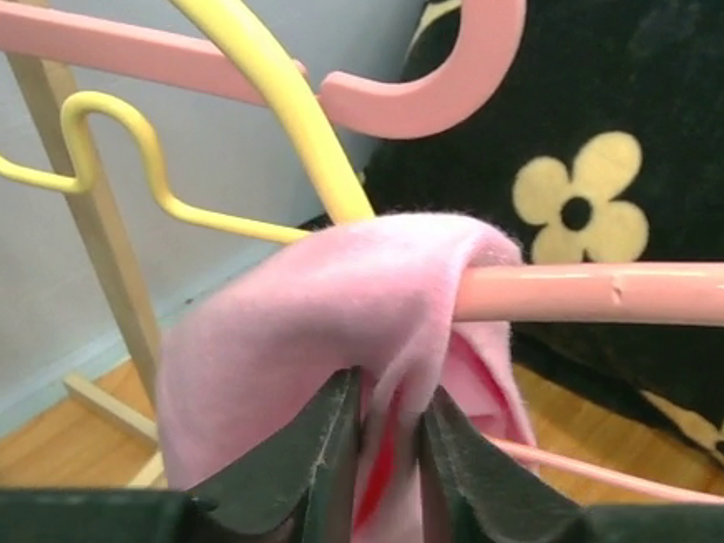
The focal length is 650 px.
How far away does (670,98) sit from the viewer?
432 millimetres

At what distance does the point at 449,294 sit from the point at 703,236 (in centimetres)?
36.1

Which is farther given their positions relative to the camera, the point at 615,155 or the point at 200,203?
the point at 200,203

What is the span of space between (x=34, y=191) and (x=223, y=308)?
424 mm

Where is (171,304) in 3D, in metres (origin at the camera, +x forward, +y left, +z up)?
(0.668, 0.193, -0.035)

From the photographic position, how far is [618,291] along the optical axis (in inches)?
4.13

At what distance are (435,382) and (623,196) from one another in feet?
1.196

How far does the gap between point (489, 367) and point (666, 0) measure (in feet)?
1.373

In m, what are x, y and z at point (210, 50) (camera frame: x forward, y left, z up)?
(0.209, 0.047, 0.069)

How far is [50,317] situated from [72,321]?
0.069 feet

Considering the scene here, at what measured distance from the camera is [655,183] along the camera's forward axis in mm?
431

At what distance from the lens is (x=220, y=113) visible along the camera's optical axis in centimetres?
58.9

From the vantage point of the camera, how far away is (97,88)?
0.499m

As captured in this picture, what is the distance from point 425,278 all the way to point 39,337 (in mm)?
543

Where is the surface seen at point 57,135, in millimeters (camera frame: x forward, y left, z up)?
(305, 139, 62)

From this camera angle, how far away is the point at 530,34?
19.51 inches

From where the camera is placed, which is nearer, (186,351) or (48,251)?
(186,351)

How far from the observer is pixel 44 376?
59.3 cm

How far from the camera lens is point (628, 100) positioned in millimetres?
446

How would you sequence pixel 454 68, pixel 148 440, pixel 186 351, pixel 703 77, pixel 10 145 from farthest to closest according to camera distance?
pixel 148 440, pixel 10 145, pixel 703 77, pixel 454 68, pixel 186 351

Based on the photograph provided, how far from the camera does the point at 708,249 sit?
0.413 metres

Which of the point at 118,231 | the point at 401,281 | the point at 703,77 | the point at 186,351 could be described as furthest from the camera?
the point at 703,77

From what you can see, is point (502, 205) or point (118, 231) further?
point (502, 205)
